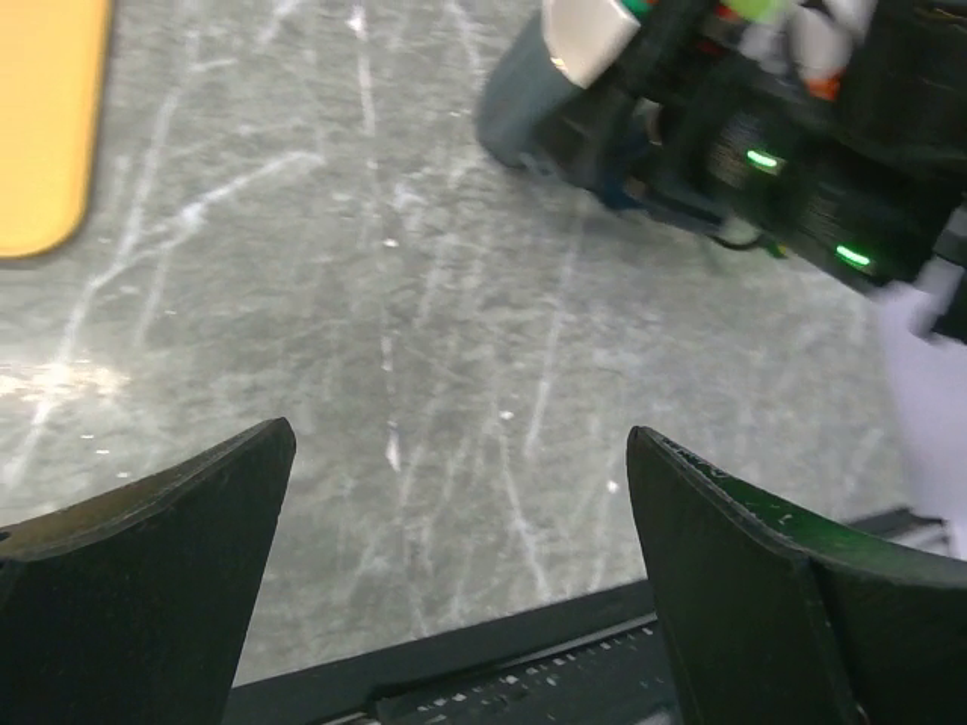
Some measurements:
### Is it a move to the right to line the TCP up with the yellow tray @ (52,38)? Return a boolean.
False

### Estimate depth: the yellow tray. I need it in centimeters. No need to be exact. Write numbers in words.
Thirty-two centimetres

